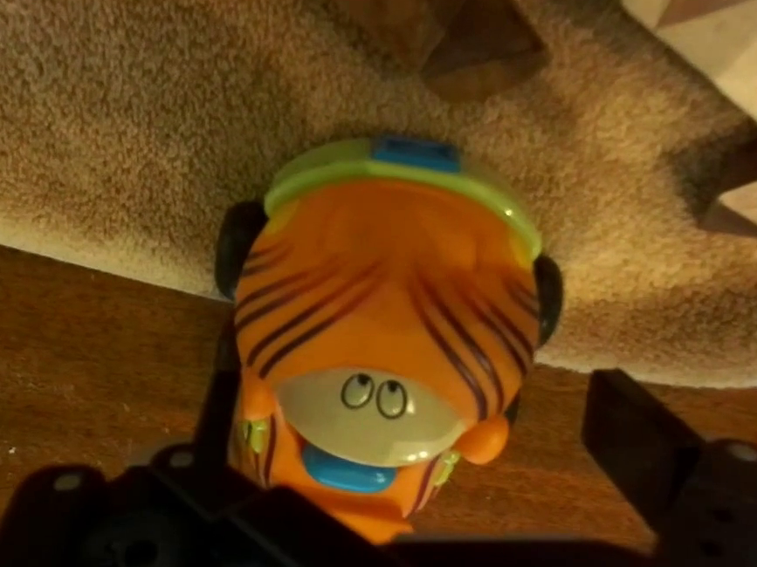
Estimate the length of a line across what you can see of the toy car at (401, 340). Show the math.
Physical size: about 7.6 cm
Opposite edges: (236, 276), (521, 386)
Apparent size = sqrt((521 - 236)^2 + (386 - 276)^2) = 305 px
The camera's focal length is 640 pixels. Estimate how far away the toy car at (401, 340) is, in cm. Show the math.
Depth = focal length * physical size / apparent size = 640 * 7.6 / 305 = 15.9 cm
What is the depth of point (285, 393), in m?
0.157
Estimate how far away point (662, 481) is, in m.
0.128
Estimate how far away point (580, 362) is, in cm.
20.5
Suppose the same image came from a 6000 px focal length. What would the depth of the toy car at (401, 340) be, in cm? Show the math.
Depth = focal length * physical size / apparent size = 6000 * 7.6 / 305 = 149.5 cm
